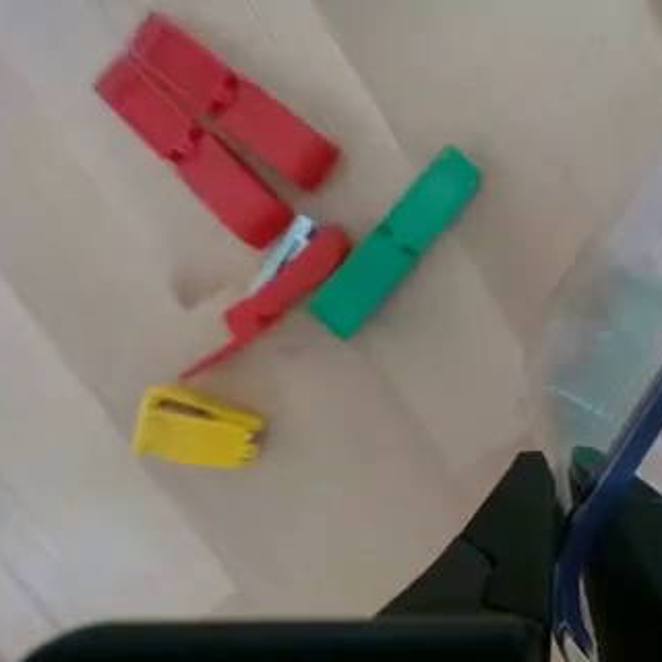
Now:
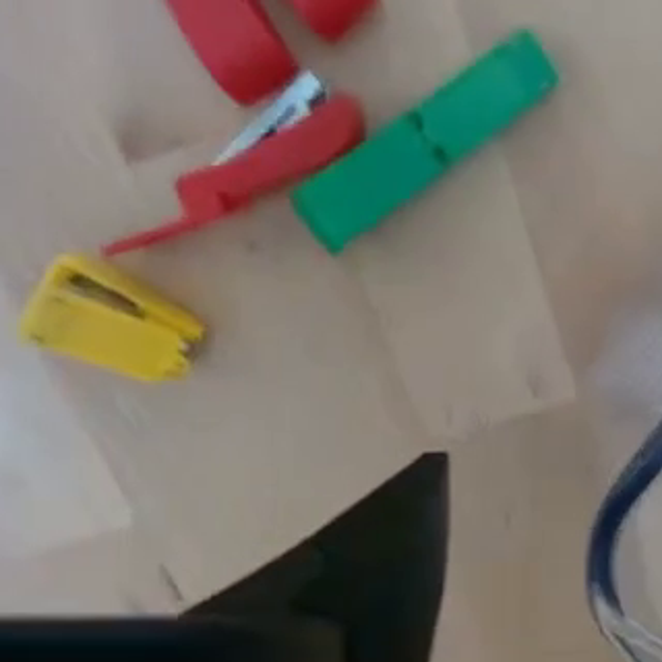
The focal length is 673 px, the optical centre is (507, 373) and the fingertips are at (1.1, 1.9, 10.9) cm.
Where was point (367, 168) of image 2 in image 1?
[358, 273]
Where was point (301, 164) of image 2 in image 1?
[310, 281]
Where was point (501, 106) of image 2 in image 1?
[445, 205]
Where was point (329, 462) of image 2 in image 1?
[380, 507]
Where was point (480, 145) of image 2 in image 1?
[437, 237]
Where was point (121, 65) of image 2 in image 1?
[168, 242]
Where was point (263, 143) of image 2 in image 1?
[280, 273]
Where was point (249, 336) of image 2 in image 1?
[299, 419]
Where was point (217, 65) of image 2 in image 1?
[235, 225]
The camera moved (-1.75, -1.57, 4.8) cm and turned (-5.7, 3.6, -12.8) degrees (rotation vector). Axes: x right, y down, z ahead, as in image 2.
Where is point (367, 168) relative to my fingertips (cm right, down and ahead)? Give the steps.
Match in image 1: (358, 273)
Lens distortion: small
Without the rotation = (358, 273) rotated by (5.7, -3.6, 12.8) degrees = (344, 165)
Parallax in x = 344 - 367 = -23 px
Pixels from centre = 344 - 507 = -163 px
Depth = (focal length × move right - pixels from centre × move ahead) / parallax = (673 × (-1.75) - (-163) × 4.8) / (-23) = (-1177.75 - (-782.4)) / (-23) = -395.35 / (-23) = 17.2 cm
Right of the camera = (x - centre x) × depth / focal length = (367 - 507) × 17.2 / 673 = -3.6 cm
Down from the camera = (y - centre y) × depth / focal length = (168 - 373) × 17.2 / 673 = -5.2 cm
Offset = (right, down, depth) - fingertips = (-3.6, -5.2, 17.2) - (1.1, 1.9, 10.9) = (-4.7, -7.1, 6.3) cm
If I closed now, would that point be between the fingertips? no
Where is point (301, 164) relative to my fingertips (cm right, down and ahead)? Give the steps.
Match in image 1: (310, 281)
Lens distortion: small
Without the rotation = (310, 281) rotated by (5.7, -3.6, 12.8) degrees = (293, 161)
Parallax in x = 293 - 301 = -8 px, too small to triangulate
Estimated depth ≈ 16.0 cm
Right of the camera = (x - centre x) × depth / focal length = (301 - 507) × 16.0 / 673 = -4.9 cm
Down from the camera = (y - centre y) × depth / focal length = (164 - 373) × 16.0 / 673 = -5.0 cm
Offset = (right, down, depth) - fingertips = (-4.9, -5.0, 16.0) - (1.1, 1.9, 10.9) = (-6.0, -6.9, 5.1) cm
If I closed now, would that point be between the fingertips? no
